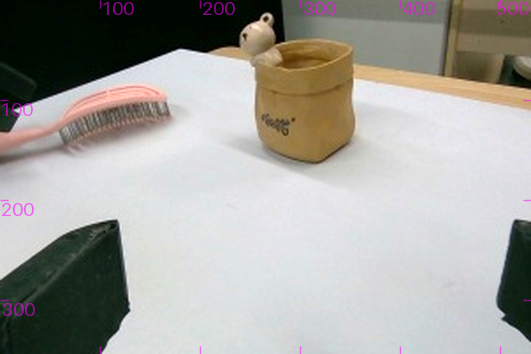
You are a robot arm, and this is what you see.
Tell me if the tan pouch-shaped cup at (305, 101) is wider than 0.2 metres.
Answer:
nope
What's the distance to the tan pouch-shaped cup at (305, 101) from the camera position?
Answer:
approximately 0.278 metres
